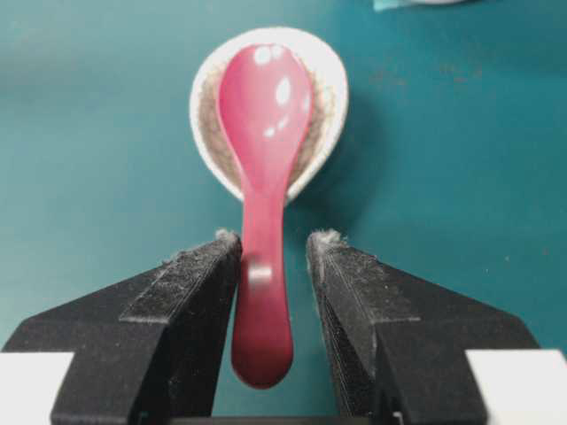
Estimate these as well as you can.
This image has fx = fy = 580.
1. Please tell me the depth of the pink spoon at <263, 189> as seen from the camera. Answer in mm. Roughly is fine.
The depth is 194 mm.
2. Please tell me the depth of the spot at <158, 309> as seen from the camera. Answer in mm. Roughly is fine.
The depth is 93 mm.
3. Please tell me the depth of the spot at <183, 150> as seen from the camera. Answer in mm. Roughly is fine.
The depth is 261 mm.
